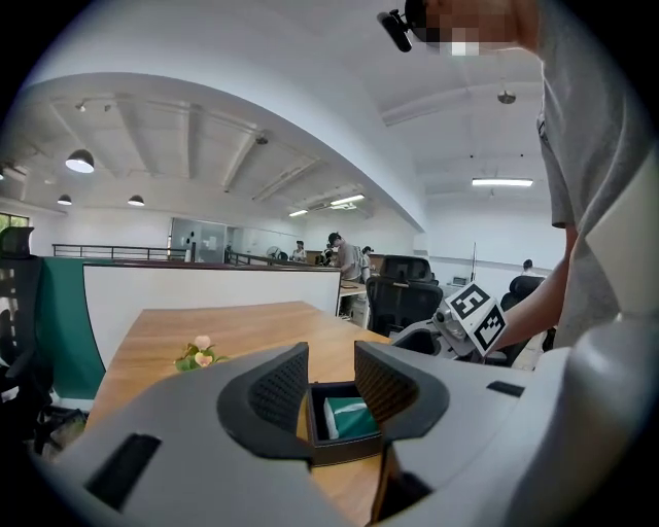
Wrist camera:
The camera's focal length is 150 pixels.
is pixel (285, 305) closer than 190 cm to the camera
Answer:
yes
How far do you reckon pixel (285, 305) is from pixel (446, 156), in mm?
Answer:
3878 mm
